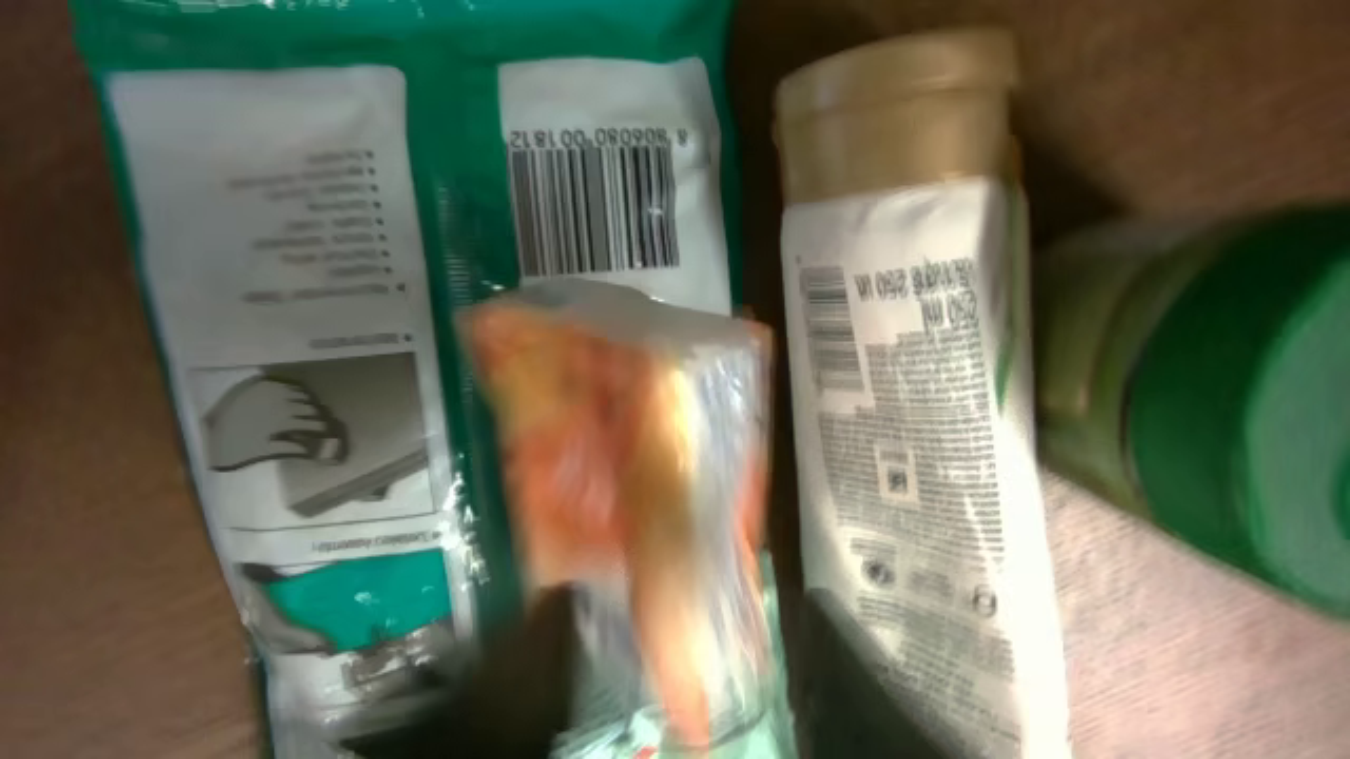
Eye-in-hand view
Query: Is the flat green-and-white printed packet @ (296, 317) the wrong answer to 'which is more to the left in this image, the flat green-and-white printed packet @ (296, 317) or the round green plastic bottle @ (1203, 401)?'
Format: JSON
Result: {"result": "no"}
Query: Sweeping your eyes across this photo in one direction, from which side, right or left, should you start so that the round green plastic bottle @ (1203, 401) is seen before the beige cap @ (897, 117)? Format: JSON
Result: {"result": "right"}
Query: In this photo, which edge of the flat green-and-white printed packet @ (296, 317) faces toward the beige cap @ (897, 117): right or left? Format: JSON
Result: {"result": "right"}
